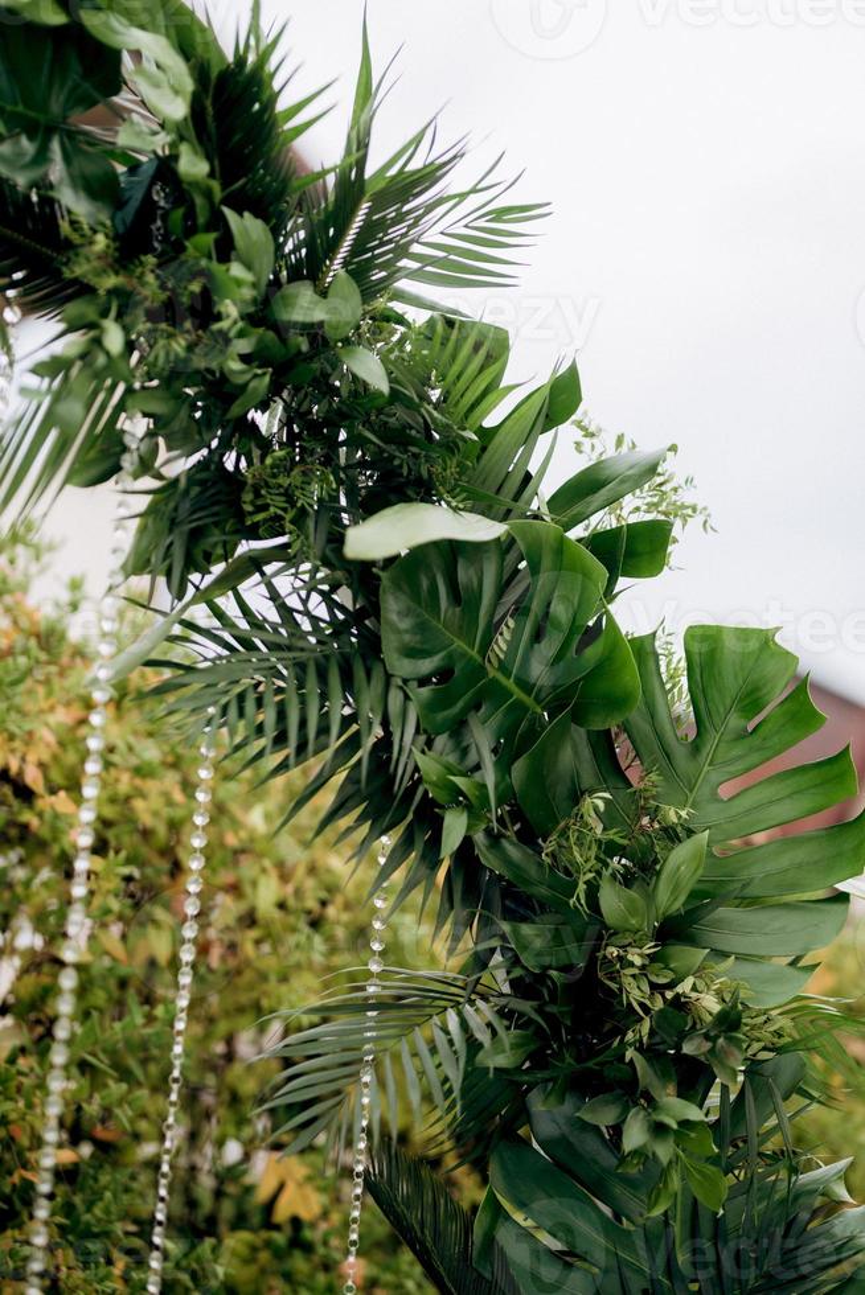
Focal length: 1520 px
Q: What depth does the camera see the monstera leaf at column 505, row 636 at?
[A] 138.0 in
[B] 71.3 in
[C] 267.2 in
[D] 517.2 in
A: B
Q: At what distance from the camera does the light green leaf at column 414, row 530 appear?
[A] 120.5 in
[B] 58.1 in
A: B
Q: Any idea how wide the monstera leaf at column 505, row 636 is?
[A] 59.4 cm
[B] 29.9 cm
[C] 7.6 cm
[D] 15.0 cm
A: B
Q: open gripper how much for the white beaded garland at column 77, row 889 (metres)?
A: 0.018 m
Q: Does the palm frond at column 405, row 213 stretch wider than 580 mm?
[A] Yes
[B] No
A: B
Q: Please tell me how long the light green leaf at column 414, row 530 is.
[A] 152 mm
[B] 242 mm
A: A
